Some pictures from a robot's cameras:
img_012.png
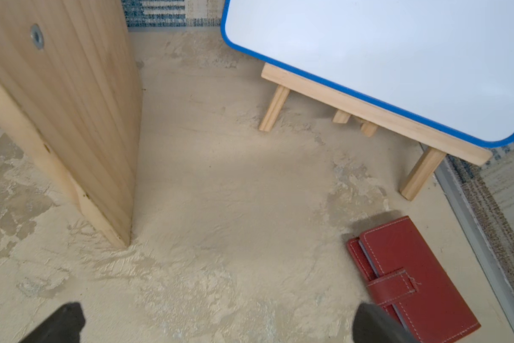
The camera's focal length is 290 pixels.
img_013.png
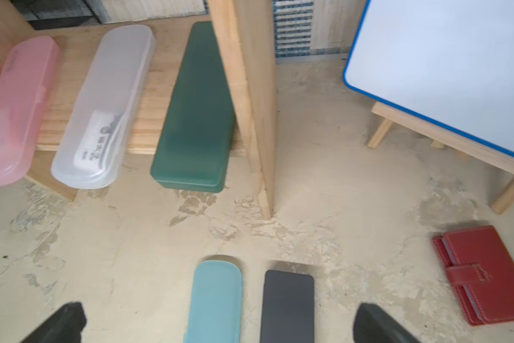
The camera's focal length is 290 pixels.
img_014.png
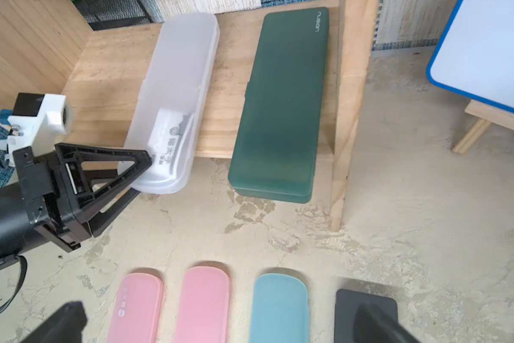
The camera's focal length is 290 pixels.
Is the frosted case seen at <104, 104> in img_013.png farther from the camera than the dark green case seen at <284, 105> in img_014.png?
yes
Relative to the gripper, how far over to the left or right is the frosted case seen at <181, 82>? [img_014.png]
0.045 metres to the left
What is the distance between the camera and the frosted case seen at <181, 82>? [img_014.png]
around 0.329 metres
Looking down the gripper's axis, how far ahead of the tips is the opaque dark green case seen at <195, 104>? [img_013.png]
around 0.234 metres
